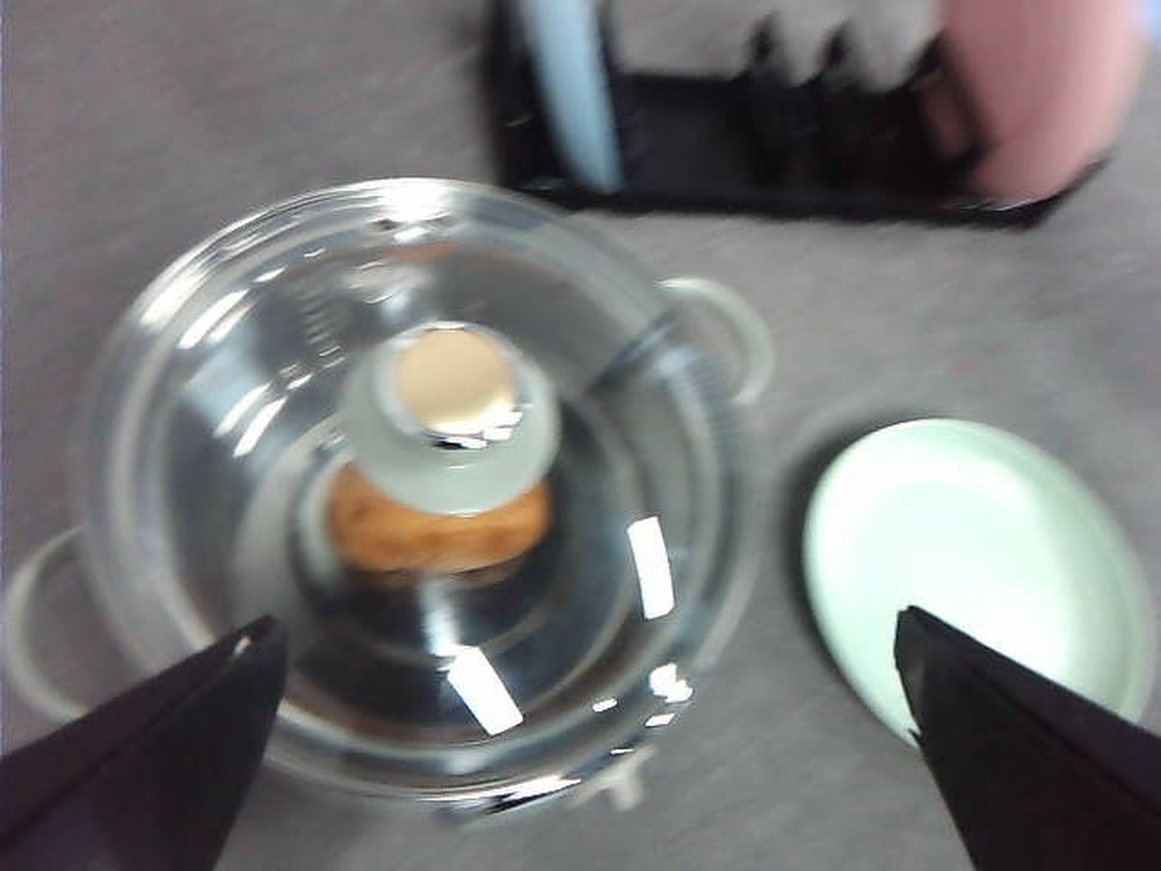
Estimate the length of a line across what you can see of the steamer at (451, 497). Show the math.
Real size ~ 24.8 cm
Edge pixels: (85, 405), (753, 574)
Apparent size = sqrt((753 - 85)**2 + (574 - 405)**2) = 689 px
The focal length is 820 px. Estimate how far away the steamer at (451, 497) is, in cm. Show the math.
Distance from the camera = focal length * real size / apparent size = 820 * 24.8 / 689 = 29.5 cm
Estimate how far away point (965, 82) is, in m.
0.566
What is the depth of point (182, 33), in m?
0.539
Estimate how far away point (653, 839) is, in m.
0.398
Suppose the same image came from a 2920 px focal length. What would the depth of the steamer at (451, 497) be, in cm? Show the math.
Distance from the camera = focal length * real size / apparent size = 2920 * 24.8 / 689 = 105.1 cm
